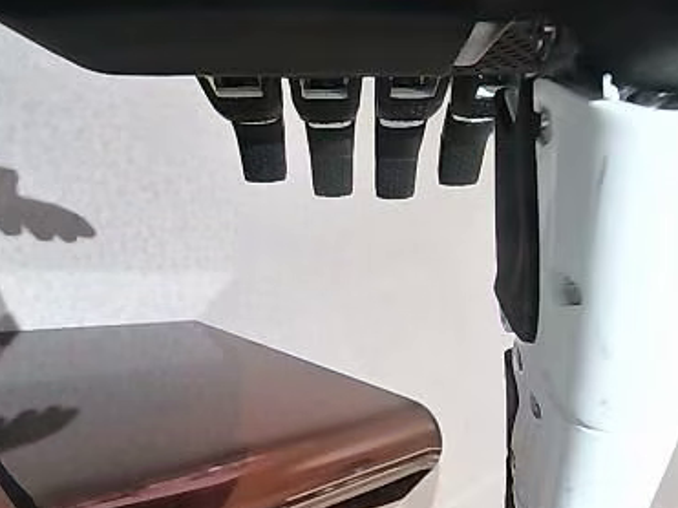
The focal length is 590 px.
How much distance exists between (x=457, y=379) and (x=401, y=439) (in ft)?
2.41

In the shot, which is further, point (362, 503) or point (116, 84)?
point (116, 84)

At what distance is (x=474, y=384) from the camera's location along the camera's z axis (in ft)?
3.96

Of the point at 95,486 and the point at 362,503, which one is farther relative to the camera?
the point at 362,503

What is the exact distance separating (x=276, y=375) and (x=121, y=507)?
0.827 ft

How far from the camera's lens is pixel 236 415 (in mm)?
430

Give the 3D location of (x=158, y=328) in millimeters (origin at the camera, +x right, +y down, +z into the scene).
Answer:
(-209, 86, 699)

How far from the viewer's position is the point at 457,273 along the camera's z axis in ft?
3.85

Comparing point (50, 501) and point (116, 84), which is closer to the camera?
point (50, 501)

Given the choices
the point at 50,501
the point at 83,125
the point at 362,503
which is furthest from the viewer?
the point at 83,125

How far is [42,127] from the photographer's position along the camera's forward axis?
644 millimetres

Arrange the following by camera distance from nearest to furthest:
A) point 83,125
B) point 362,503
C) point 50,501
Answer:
point 50,501 → point 362,503 → point 83,125

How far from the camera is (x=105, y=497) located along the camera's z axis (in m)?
0.29

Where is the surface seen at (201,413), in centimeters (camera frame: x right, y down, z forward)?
(-9.6, 11.3, 42.3)

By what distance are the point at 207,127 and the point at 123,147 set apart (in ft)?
0.40

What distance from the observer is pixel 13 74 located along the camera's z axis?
0.62 metres

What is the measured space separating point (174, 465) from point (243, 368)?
22.7 cm

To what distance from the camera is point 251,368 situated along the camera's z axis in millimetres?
565

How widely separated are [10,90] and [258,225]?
0.34m

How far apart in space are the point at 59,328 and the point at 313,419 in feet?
1.17

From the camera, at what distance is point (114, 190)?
2.286ft

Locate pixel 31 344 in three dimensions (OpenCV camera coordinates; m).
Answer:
(-0.289, 0.085, 0.576)

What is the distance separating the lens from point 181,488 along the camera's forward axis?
0.32 meters
